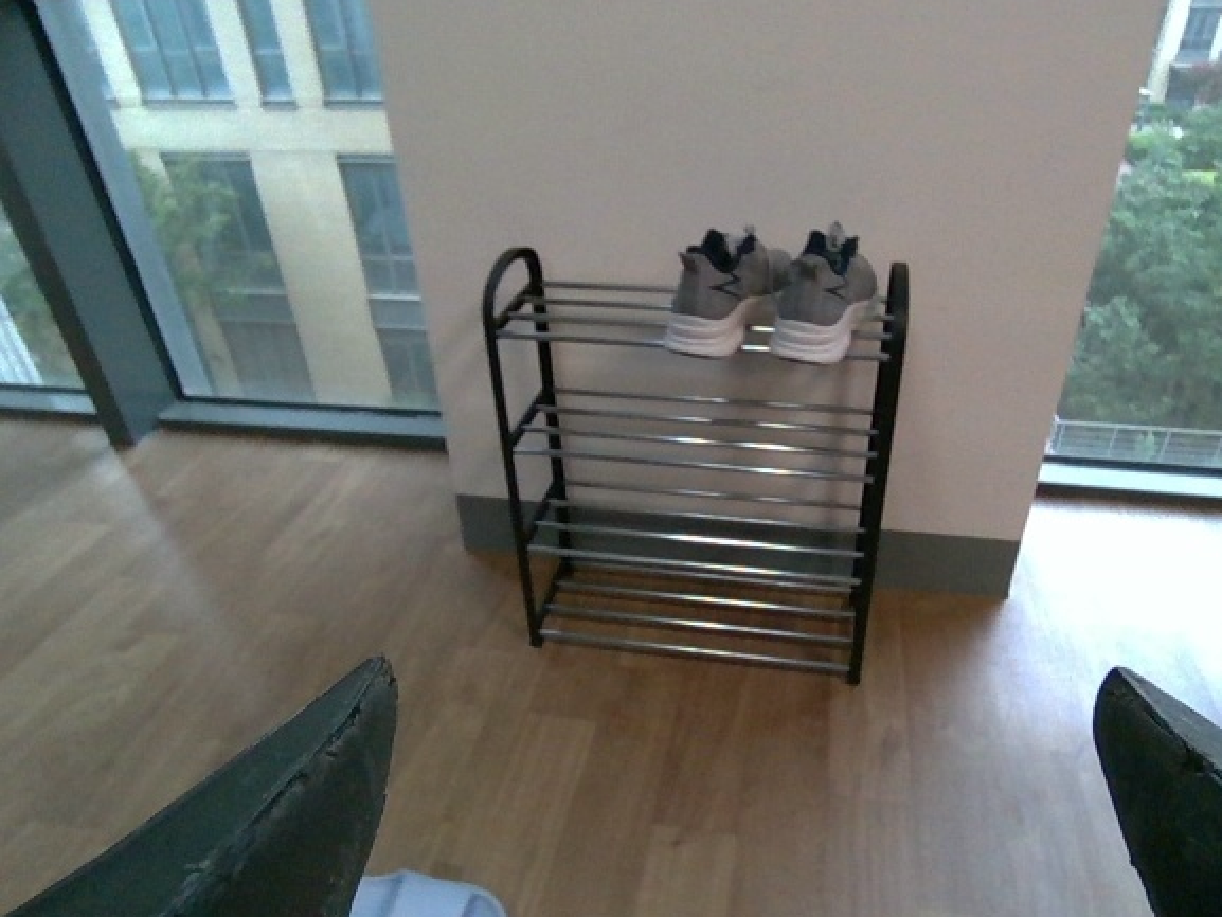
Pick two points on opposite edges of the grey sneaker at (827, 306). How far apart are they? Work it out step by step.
True size ≈ 13.6 cm
Endpoints: (805, 361), (855, 238)
Apparent size = √((855 − 805)² + (361 − 238)²) = 133 px
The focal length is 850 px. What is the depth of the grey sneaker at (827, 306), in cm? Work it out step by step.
Distance from the camera = focal length × true size ÷ apparent size = 850 × 13.6 ÷ 133 = 86.9 cm
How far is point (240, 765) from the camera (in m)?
0.08
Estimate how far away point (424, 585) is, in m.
1.35
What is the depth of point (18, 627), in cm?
127.8
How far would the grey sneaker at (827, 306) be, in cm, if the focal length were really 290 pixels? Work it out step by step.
Distance from the camera = focal length × true size ÷ apparent size = 290 × 13.6 ÷ 133 = 29.7 cm
